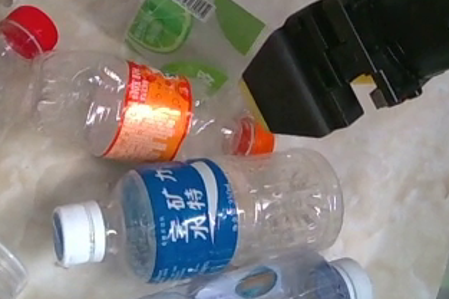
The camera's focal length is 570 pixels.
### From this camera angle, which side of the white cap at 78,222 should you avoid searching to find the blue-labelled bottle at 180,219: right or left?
left

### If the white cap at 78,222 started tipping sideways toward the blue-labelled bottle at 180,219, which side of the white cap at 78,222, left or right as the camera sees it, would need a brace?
right

